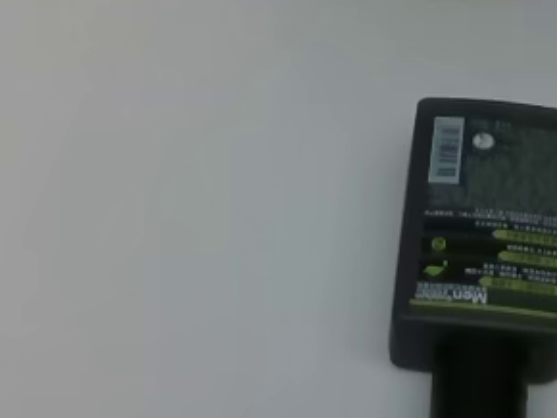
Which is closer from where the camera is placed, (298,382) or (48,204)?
(298,382)

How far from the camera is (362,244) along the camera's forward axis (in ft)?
1.448

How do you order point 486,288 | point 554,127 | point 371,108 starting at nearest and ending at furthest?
point 486,288
point 554,127
point 371,108

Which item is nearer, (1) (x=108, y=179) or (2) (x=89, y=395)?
(2) (x=89, y=395)

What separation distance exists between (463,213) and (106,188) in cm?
14.3

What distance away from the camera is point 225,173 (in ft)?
1.523

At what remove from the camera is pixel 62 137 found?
0.479m

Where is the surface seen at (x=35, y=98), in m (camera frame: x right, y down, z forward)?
(-0.098, -0.045, 0.491)

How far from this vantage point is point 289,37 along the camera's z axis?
0.507 m

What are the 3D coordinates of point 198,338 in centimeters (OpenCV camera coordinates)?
(-2.8, 4.6, 42.1)

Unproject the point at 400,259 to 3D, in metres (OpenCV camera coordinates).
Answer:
(0.042, 0.017, 0.397)

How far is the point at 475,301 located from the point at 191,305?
0.352ft

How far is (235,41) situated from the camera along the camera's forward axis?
506mm

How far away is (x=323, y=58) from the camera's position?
1.637 feet

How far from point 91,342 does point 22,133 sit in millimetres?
103

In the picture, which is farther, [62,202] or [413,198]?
[62,202]

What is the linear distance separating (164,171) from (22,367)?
9.6 cm

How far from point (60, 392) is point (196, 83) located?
147 millimetres

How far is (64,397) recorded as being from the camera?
0.410 meters

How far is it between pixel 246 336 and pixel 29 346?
0.076m

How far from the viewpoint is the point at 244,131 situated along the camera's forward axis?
1.565 ft

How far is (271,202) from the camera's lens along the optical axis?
455 millimetres

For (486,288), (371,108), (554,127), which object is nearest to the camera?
(486,288)
